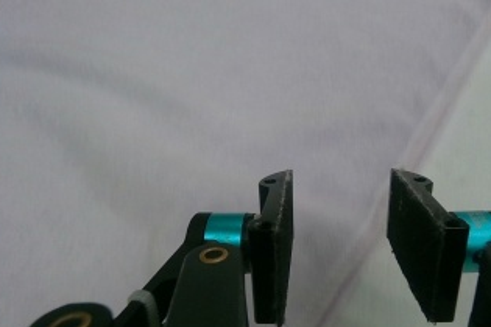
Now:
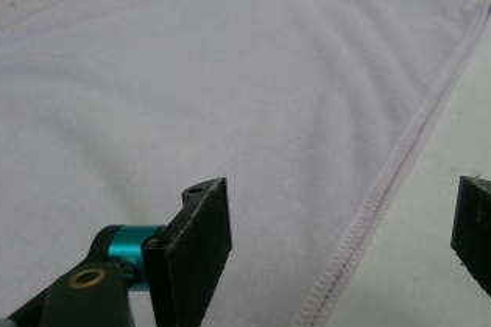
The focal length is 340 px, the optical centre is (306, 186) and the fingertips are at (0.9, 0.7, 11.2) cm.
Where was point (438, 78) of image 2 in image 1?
[456, 65]
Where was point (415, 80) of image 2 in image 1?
[429, 69]
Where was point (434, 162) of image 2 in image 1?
[441, 172]
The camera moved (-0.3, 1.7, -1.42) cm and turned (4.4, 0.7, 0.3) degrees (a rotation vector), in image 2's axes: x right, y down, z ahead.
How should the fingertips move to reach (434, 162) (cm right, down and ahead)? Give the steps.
In image 1: (441, 172)
Lens distortion: small
Without the rotation = (441, 172) rotated by (-4.4, -0.7, -0.3) degrees = (436, 197)
Disparity in y = 197 − 162 = 35 px
Pixels from centre = 197 − 186 = 11 px
Depth = (focal length × move down − pixels from centre × move ahead) / disparity = (340 × 1.7 − 11 × (-1.42)) / 35 = (578 − (-15.62)) / 35 = 593.62 / 35 = 17.0 cm
Right of the camera = (x − centre x) × depth / focal length = (434 − 306) × 17.0 / 340 = 6.4 cm
Down from the camera = (y − centre y) × depth / focal length = (162 − 186) × 17.0 / 340 = -1.2 cm
Offset = (right, down, depth) − fingertips = (6.4, -1.2, 17.0) − (0.9, 0.7, 11.2) = (5.5, -1.9, 5.8) cm
Between the fingers? no
